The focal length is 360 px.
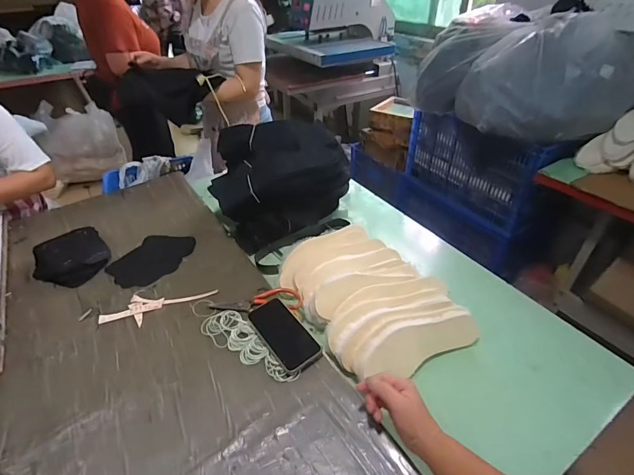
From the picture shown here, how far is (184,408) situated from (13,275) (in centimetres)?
59.2

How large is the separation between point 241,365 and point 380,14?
2277 mm

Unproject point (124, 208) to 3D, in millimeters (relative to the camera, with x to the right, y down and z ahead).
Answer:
(-557, -84, 1040)

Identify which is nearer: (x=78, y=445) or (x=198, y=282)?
(x=78, y=445)

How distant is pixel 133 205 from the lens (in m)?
1.049

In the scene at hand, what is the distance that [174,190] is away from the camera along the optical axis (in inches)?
43.14

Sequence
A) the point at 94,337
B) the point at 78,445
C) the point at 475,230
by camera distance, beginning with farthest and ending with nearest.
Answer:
the point at 475,230 > the point at 94,337 > the point at 78,445

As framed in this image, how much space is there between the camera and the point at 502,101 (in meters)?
1.309

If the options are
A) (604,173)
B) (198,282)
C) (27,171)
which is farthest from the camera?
(604,173)

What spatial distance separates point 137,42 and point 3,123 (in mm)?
847

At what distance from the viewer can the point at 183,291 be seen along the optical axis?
78.9 cm

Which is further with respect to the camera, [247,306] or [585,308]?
[585,308]

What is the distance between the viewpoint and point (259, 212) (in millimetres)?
928

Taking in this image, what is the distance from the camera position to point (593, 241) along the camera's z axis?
1436mm

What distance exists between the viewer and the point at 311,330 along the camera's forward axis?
75.6 centimetres

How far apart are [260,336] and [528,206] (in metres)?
1.384

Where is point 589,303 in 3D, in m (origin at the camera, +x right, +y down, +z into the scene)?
(1.110, 0.270, 1.480)

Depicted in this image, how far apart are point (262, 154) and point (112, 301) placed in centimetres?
48.2

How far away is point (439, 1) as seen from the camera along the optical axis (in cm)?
233.7

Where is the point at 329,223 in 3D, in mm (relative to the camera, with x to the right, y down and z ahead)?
(33, -37, 999)

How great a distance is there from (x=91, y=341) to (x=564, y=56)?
5.202 feet

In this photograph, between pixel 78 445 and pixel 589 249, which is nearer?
pixel 78 445

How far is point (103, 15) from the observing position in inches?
59.98
